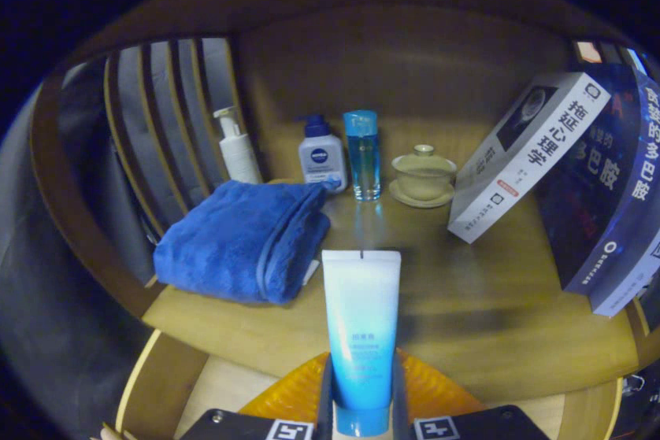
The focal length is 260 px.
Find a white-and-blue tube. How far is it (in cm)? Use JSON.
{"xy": [360, 317], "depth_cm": 12.2}
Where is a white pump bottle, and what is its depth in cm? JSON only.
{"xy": [236, 148], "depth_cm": 29.0}
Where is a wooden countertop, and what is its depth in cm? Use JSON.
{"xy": [483, 317], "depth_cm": 19.5}
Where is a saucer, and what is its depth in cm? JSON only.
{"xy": [422, 204], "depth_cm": 30.2}
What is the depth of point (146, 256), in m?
0.486
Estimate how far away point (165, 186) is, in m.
0.228
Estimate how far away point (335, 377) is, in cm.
11.9
